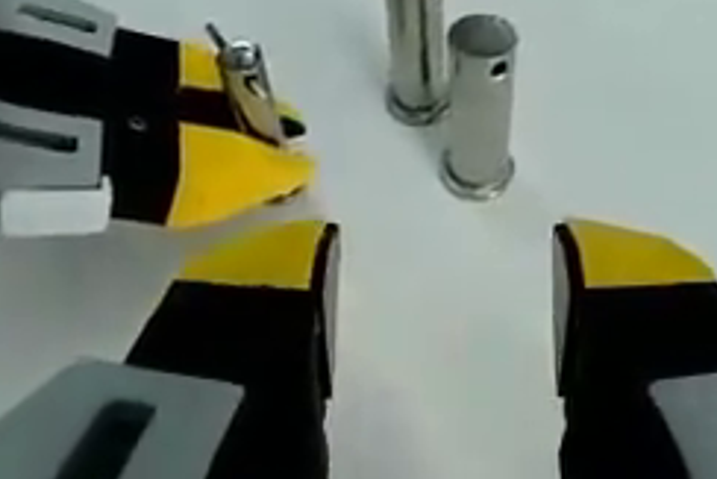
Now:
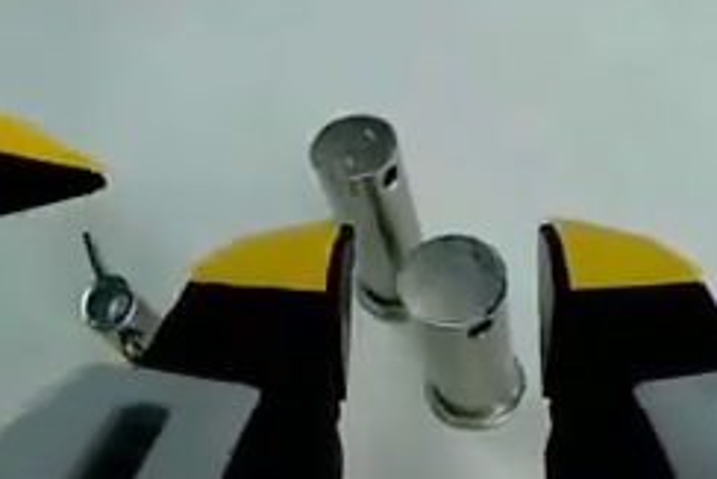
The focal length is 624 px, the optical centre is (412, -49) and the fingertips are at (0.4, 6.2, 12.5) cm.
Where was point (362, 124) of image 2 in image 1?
out of view
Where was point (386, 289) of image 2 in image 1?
[415, 100]
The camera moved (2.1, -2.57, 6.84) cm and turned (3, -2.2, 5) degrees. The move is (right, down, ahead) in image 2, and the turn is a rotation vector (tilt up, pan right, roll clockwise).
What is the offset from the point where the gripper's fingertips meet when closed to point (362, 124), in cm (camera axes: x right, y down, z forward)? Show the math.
Match in image 1: out of view, so can't triangulate
Depth by eye ≈ 13.4 cm
Right of the camera = (x − centre x) × depth ÷ focal length = (362 − 412) × 13.4 ÷ 624 = -1.1 cm
Down from the camera = (y − centre y) × depth ÷ focal length = (124 − (-49)) × 13.4 ÷ 624 = 3.7 cm
Offset = (right, down, depth) − fingertips = (-1.1, 3.7, 13.4) − (0.4, 6.2, 12.5) = (-1.5, -2.5, 0.9) cm
Is that point where the fingertips would close? no
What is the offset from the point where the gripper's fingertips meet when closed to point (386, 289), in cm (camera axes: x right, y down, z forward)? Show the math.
Match in image 1: (415, 100)
Lens distortion: too large to triangulate
Depth by eye ≈ 15.0 cm
Right of the camera ≈ -0.7 cm
Down from the camera ≈ 9.1 cm
Offset = (right, down, depth) − fingertips = (-0.7, 9.1, 15.0) − (0.4, 6.2, 12.5) = (-1.1, 2.9, 2.5) cm
Is that point where the fingertips would close? no
